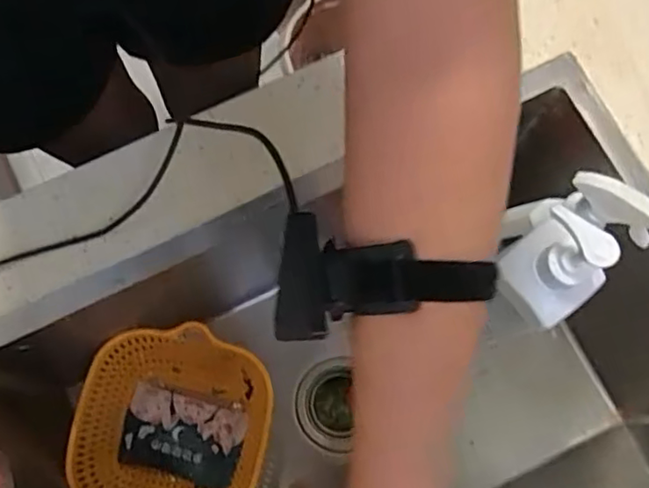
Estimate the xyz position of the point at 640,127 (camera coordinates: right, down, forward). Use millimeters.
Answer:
(290, -103, 594)

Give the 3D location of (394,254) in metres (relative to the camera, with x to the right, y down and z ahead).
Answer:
(0.034, 0.007, 0.308)

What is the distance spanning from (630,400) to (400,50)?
0.589 meters

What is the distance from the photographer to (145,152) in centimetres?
56.4

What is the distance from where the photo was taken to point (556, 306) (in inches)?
21.17

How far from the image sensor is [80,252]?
52.7cm

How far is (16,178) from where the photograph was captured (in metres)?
1.313

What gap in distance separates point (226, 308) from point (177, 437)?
160mm

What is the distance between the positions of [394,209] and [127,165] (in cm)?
33.4

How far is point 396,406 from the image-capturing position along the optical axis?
307 millimetres

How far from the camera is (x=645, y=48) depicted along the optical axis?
622 millimetres

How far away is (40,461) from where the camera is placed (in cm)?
59.3

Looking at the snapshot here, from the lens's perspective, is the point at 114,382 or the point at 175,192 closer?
the point at 175,192

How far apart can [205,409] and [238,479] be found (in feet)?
0.289

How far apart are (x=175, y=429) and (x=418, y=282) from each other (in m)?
0.461

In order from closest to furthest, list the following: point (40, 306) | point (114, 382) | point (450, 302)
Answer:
point (450, 302) < point (40, 306) < point (114, 382)

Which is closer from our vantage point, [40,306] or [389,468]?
[389,468]

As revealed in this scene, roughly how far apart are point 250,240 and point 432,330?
43.1 centimetres

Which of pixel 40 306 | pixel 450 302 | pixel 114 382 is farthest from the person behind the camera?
pixel 114 382

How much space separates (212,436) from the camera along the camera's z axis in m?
0.664

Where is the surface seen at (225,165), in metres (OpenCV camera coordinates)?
(-0.092, -0.068, 0.560)

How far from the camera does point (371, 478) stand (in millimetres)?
312

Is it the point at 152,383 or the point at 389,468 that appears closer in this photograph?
the point at 389,468
